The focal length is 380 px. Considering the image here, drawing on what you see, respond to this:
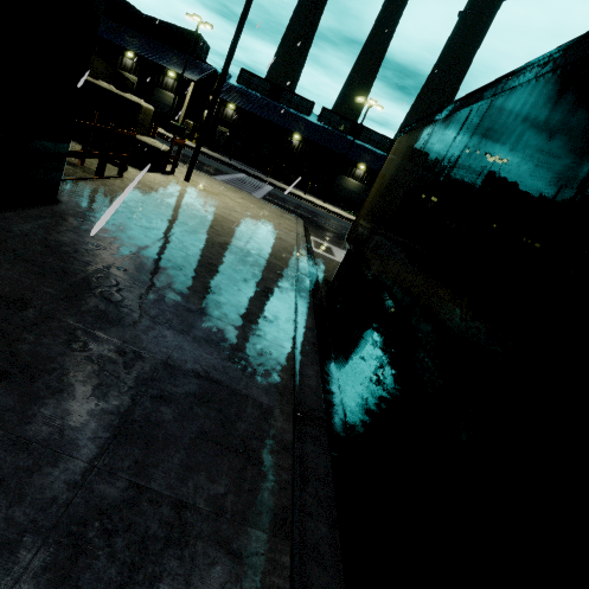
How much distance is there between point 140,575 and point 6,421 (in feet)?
3.89

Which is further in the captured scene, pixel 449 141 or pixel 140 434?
pixel 449 141

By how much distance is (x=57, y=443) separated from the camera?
2180 mm

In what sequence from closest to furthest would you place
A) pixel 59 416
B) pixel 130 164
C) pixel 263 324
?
1. pixel 59 416
2. pixel 263 324
3. pixel 130 164

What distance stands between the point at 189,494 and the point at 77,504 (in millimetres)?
615

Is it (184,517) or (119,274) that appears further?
(119,274)

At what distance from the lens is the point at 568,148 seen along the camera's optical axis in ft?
8.60

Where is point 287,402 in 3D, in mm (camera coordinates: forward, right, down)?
(3649, -79, 1029)

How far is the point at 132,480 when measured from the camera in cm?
220

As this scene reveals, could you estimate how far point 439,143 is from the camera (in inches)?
217

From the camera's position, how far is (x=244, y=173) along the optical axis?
3165cm

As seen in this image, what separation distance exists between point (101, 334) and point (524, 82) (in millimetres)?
4571

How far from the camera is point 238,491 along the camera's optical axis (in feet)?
8.14

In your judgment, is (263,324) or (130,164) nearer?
(263,324)

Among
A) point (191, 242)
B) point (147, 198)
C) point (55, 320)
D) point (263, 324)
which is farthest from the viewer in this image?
point (147, 198)

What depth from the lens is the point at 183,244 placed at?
657cm

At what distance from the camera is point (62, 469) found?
6.75ft

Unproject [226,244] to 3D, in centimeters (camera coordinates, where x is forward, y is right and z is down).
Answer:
(784, -143, -105)

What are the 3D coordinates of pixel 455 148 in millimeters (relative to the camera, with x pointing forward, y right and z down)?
(4747, 1963, -1793)

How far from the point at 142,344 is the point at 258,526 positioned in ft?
6.17

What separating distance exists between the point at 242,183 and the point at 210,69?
987 inches

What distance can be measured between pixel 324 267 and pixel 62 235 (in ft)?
25.2

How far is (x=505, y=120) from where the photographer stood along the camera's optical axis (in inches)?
147
